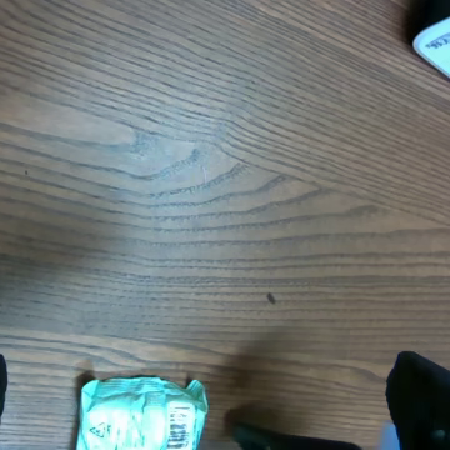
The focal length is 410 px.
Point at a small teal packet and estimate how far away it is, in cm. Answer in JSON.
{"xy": [141, 414], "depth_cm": 23.6}
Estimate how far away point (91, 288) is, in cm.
23.5
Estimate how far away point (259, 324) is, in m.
0.280
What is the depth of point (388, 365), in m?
0.332
